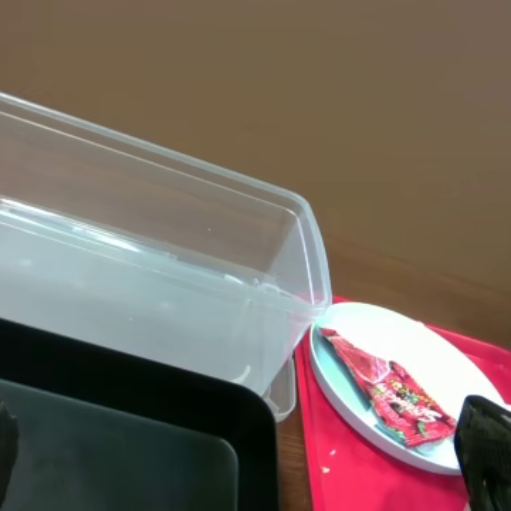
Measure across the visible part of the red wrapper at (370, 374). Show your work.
Physical size ≈ 12.9 cm
Opposite edges: (325, 328), (434, 440)
Apparent size = √((434 - 325)² + (440 - 328)²) = 156 px
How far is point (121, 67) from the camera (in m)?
0.54
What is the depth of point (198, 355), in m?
0.31
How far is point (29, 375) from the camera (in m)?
0.28
